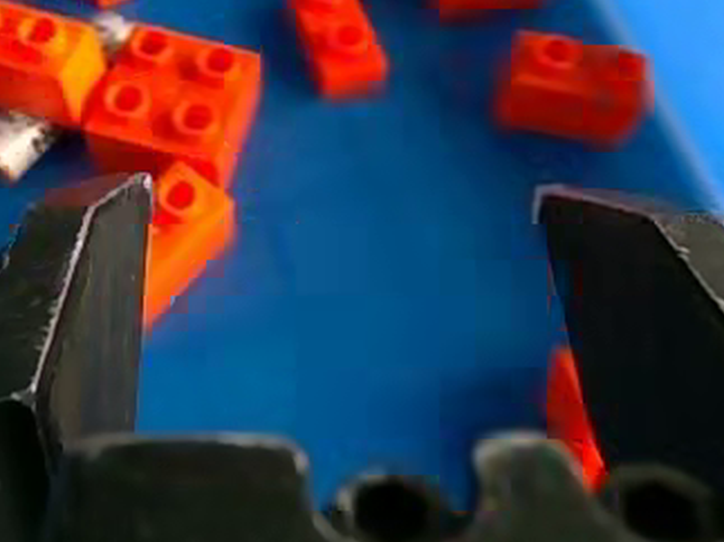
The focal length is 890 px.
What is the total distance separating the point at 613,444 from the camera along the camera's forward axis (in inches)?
3.79

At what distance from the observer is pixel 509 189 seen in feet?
0.68

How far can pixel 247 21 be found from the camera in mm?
217

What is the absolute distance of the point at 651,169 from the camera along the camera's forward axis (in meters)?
0.21

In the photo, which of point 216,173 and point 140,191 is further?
point 216,173

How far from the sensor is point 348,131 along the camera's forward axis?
20.7 centimetres

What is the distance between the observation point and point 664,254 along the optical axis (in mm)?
80

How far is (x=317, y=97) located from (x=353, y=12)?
0.88 inches

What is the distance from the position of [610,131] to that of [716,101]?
2.3cm

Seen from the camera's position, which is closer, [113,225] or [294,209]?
[113,225]

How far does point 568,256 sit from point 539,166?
107mm

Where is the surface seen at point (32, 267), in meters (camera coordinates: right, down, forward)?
(-0.028, 0.000, 0.073)

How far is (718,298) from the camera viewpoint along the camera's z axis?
0.07 metres

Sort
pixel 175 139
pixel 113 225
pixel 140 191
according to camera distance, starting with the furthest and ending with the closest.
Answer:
pixel 175 139, pixel 140 191, pixel 113 225

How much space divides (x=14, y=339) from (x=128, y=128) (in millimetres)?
125

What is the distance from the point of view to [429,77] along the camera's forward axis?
0.22 m

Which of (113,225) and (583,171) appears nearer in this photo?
(113,225)

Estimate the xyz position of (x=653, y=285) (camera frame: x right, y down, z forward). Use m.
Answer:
(0.026, 0.001, 0.083)

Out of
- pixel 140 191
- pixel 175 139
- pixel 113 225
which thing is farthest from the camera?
pixel 175 139

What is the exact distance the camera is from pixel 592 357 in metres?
0.10

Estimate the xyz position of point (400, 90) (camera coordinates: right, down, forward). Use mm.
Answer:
(9, -44, 214)

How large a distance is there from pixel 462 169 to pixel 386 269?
3.2 cm
